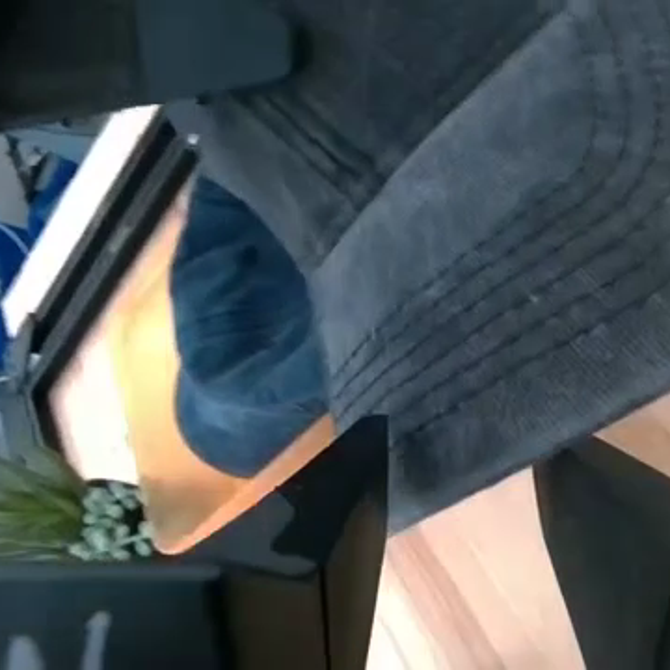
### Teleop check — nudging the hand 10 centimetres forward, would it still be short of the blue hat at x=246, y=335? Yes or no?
Yes.

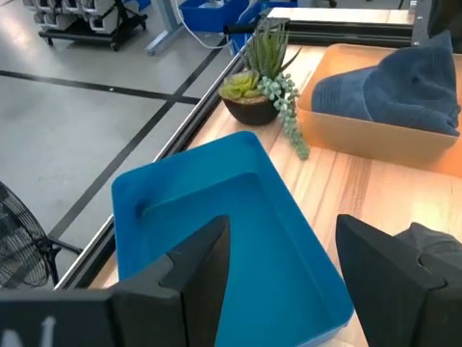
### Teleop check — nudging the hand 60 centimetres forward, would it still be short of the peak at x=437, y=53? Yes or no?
No.

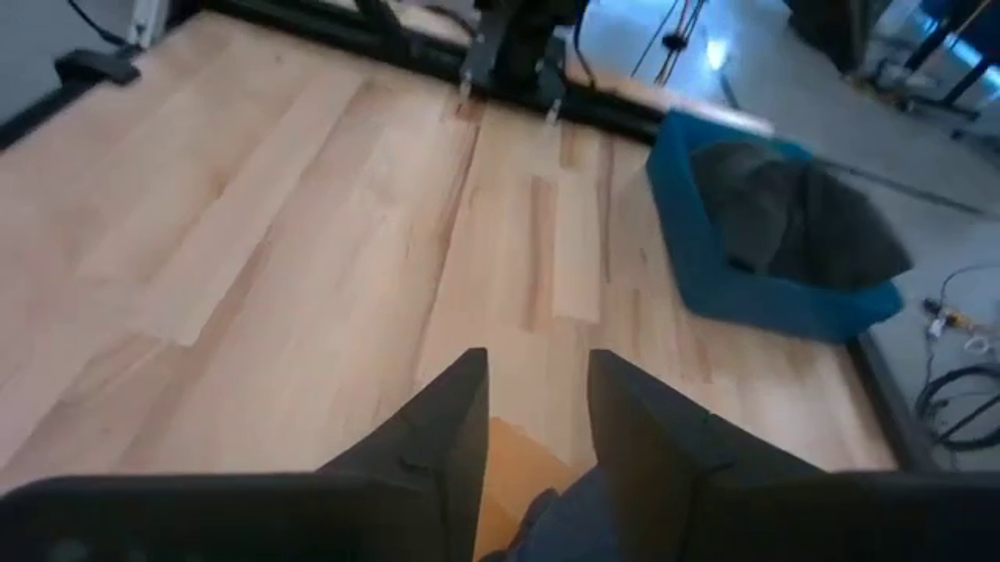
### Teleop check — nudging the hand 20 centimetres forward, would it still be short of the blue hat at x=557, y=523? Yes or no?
No.

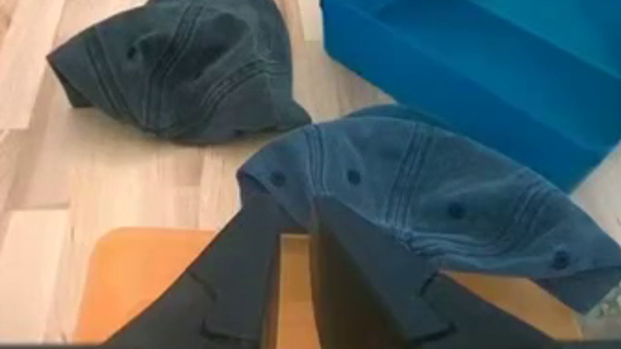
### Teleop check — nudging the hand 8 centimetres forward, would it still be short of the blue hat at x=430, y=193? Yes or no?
Yes.

